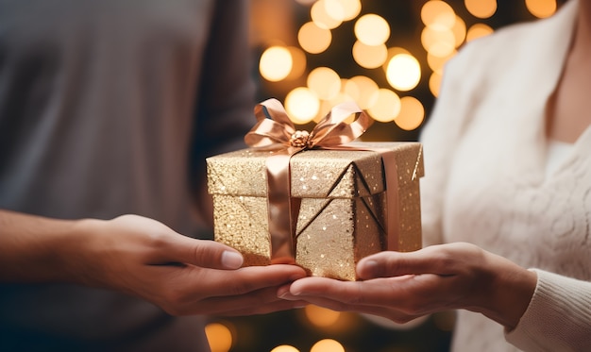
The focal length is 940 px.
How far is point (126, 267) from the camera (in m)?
0.659
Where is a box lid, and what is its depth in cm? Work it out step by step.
Pixel: (314, 171)
Opposite edges: (209, 176), (422, 165)
Apparent span = sqrt((422 - 209)**2 + (176 - 165)**2) = 213 px
Real span ~ 14.5 cm
Distance = focal length * real span / apparent span = 940 * 14.5 / 213 = 64.0 cm
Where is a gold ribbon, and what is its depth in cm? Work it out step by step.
Pixel: (301, 141)
Opposite edges: (278, 261), (337, 105)
Apparent span = sqrt((337 - 278)**2 + (261 - 105)**2) = 167 px
Real span ~ 11.8 cm
Distance = focal length * real span / apparent span = 940 * 11.8 / 167 = 66.4 cm
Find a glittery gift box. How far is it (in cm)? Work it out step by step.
Pixel: (320, 205)
Opposite edges: (214, 207), (418, 203)
Apparent span = sqrt((418 - 214)**2 + (207 - 203)**2) = 204 px
Real span ~ 13.9 cm
Distance = focal length * real span / apparent span = 940 * 13.9 / 204 = 64.0 cm
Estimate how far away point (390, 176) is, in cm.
64.2
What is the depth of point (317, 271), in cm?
64.0
